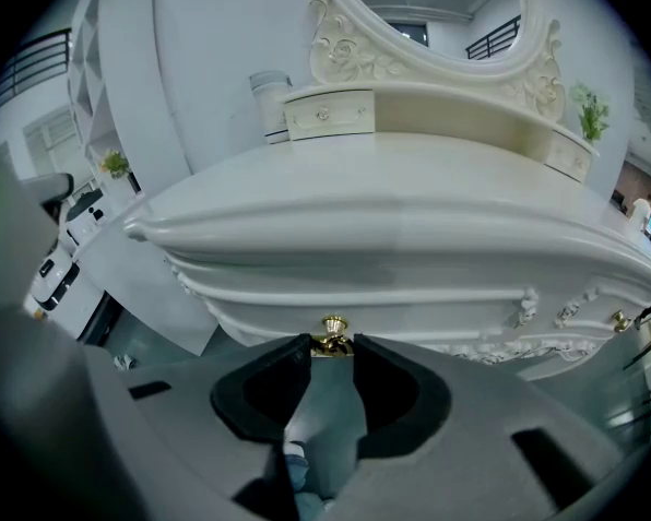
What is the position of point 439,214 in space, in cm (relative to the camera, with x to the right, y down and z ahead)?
(3.7, -1.5, 4.6)

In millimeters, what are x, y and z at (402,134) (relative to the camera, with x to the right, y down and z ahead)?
(131, -214, 221)

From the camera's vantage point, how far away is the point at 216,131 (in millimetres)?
441

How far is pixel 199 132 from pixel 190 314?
814 mm

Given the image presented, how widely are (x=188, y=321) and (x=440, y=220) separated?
992 millimetres

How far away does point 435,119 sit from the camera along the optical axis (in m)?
0.238

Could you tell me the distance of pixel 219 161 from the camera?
527 mm

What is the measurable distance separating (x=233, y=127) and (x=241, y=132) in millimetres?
43

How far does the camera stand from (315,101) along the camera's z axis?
8.53 inches

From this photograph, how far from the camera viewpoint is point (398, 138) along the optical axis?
0.607 ft

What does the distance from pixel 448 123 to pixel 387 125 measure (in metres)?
0.139

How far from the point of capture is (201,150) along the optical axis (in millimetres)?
502

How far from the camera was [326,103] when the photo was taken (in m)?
0.216

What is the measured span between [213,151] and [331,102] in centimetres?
55.6

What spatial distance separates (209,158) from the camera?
0.526 meters

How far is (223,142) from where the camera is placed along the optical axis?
1.539 ft

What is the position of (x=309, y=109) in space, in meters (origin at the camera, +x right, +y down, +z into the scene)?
(-0.031, -0.272, 0.231)

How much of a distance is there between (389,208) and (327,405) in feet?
2.346
